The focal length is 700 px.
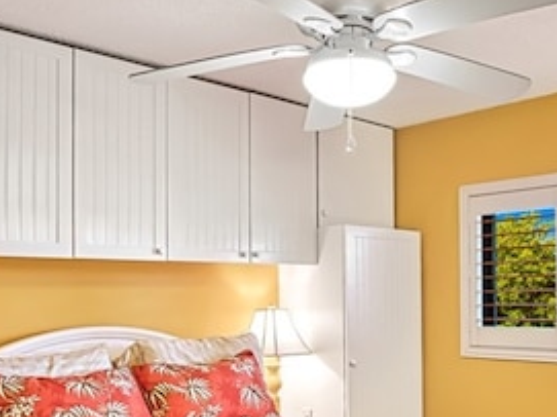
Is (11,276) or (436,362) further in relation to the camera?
(436,362)

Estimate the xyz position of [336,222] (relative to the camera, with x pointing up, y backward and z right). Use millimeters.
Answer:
(-90, -4122, 344)

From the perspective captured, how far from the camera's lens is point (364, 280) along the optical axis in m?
3.92

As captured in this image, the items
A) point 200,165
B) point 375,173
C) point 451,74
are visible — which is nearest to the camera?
point 451,74

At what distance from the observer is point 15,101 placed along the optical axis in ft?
10.1

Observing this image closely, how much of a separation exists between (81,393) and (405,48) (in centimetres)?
166

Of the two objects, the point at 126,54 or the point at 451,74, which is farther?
the point at 126,54

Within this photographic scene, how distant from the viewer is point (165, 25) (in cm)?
299

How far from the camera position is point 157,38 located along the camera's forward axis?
10.3 ft

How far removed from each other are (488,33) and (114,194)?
1767mm

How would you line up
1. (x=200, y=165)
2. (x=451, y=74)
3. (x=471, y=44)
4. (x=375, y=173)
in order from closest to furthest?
(x=451, y=74) < (x=471, y=44) < (x=200, y=165) < (x=375, y=173)

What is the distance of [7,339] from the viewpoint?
3.21m

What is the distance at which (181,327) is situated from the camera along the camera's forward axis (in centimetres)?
377

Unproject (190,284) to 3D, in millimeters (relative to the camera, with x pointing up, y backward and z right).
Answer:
(-417, -3846, -464)

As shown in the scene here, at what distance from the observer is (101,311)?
11.5ft

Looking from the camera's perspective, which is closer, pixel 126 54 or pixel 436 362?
pixel 126 54

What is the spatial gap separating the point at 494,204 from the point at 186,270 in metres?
1.75

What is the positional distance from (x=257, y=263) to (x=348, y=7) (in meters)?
2.03

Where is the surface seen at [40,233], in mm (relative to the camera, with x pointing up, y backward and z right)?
(-116, -3087, -978)

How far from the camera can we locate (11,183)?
304 cm

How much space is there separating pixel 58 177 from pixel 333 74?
5.15ft

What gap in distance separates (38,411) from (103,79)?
5.04 ft

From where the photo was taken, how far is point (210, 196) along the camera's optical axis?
143 inches
